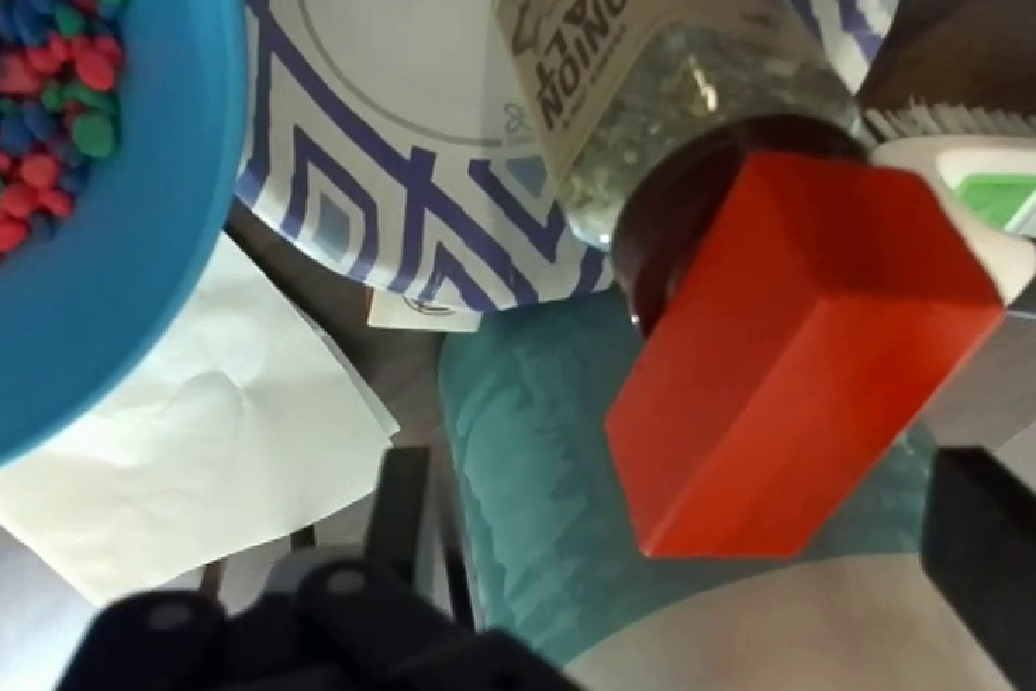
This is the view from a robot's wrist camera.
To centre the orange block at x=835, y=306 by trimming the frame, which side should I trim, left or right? left
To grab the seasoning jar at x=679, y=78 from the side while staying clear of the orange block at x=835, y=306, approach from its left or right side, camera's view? left
